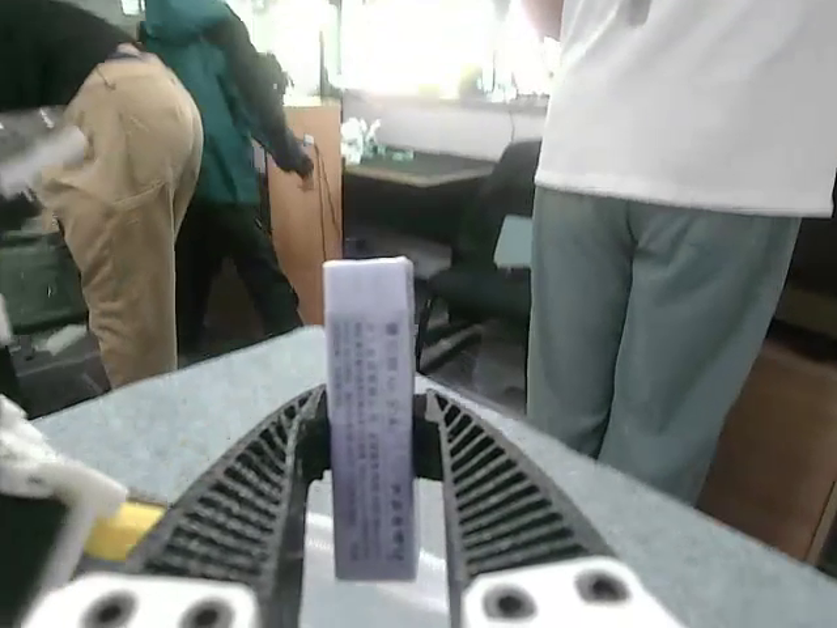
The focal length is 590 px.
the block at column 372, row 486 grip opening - 1.7 cm
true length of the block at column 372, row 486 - 6.6 cm
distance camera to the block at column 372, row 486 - 12.1 cm
